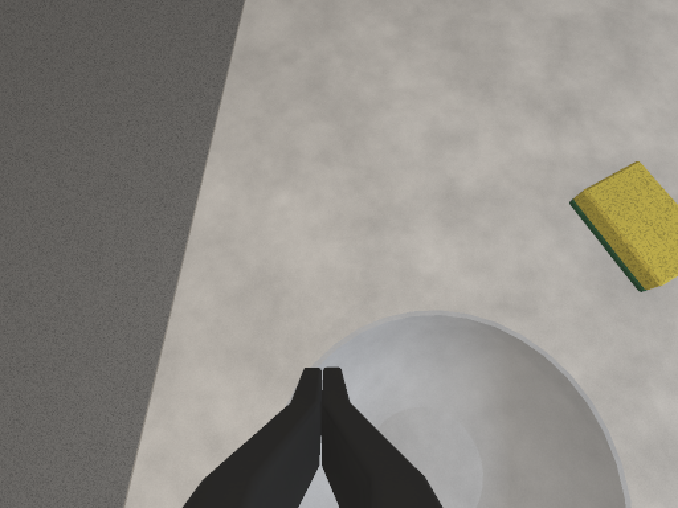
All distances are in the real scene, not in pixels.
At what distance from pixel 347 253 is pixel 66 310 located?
3.886ft

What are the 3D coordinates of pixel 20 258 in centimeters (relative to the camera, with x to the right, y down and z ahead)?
(-96.6, 1.4, 123.8)

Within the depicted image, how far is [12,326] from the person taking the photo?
1173mm

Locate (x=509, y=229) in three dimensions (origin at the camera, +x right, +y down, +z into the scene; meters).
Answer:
(0.140, -0.020, 0.335)

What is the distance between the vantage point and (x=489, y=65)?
38.9 cm

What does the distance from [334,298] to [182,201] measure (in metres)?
1.117

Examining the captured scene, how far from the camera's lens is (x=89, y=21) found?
60.40 inches

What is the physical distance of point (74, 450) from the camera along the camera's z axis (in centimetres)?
107.0

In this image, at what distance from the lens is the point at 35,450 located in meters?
1.070

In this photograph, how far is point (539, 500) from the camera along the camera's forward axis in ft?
0.840

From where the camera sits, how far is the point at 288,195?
345 mm

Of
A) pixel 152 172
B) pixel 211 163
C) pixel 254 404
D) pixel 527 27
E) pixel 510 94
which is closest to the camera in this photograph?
pixel 254 404

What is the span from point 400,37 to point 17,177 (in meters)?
1.440

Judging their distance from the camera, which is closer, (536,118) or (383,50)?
(536,118)

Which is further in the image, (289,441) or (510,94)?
(510,94)

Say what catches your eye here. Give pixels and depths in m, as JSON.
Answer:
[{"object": "bowl", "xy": [477, 414], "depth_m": 0.284}, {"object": "sponge", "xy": [633, 224], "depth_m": 0.311}]

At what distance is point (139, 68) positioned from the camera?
146.5 cm

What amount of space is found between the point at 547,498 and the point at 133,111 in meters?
1.564
